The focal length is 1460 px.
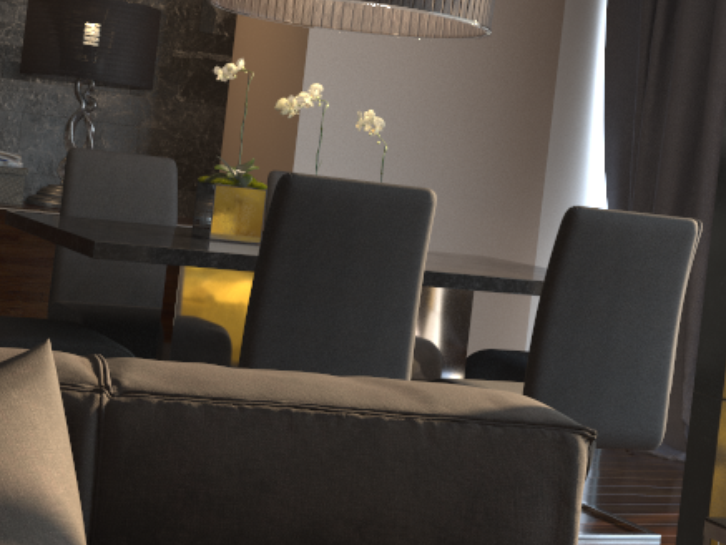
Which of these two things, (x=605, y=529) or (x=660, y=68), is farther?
(x=660, y=68)

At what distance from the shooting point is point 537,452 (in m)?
2.06

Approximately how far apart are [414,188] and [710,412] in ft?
3.25

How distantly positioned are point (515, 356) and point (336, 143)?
2.19 meters

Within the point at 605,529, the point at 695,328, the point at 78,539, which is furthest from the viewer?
the point at 695,328

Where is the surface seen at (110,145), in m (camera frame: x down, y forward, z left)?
(-0.61, 6.94, 1.20)

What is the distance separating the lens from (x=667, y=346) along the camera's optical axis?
11.5ft

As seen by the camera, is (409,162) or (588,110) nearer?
(409,162)

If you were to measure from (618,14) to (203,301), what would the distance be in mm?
3765

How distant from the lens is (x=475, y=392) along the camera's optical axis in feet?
7.10

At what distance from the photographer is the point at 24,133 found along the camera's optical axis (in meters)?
6.77

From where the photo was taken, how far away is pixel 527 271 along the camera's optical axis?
13.7 ft

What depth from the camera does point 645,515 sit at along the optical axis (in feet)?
15.6

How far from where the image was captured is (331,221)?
306 cm

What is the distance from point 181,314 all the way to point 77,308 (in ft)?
2.00

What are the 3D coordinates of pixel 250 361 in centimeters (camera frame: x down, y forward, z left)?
(18, 307, 24)

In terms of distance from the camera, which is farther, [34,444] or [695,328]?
[695,328]

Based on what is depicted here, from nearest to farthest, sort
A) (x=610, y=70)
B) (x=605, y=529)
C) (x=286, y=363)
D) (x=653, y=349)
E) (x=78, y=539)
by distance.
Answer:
(x=78, y=539) < (x=286, y=363) < (x=653, y=349) < (x=605, y=529) < (x=610, y=70)

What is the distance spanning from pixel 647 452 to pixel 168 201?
7.59 feet

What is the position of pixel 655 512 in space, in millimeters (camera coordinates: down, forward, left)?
(778, 4819, -951)

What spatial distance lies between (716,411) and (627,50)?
4892 mm

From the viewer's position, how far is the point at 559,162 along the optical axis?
6.99 meters

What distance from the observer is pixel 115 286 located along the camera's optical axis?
4.74 m
